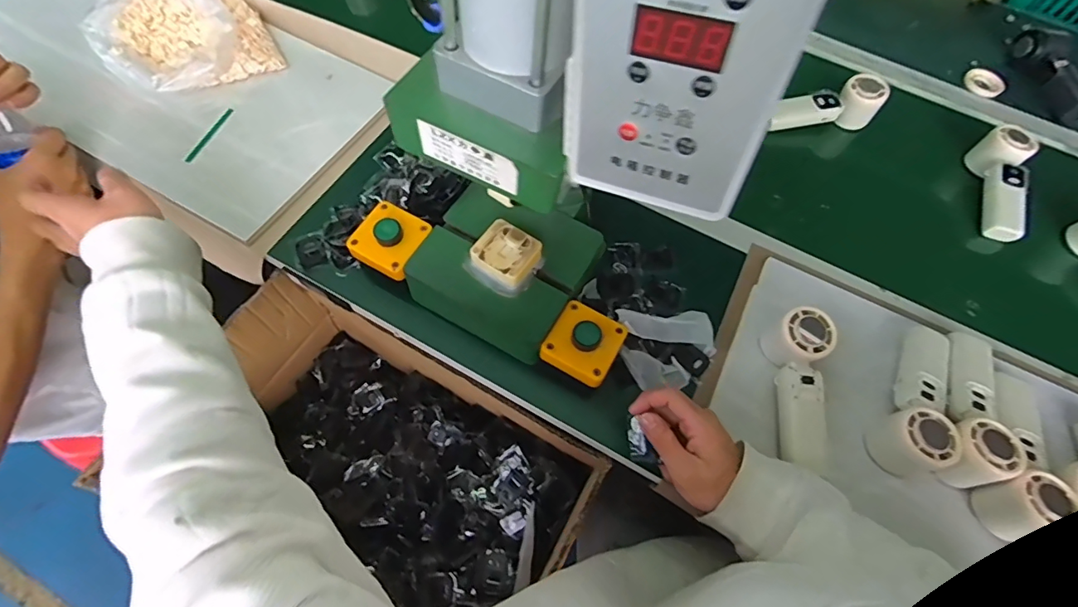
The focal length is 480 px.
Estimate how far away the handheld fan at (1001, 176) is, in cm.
65.7
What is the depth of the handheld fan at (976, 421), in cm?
49.0
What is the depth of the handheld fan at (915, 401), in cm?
49.2
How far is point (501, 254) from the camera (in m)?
0.478
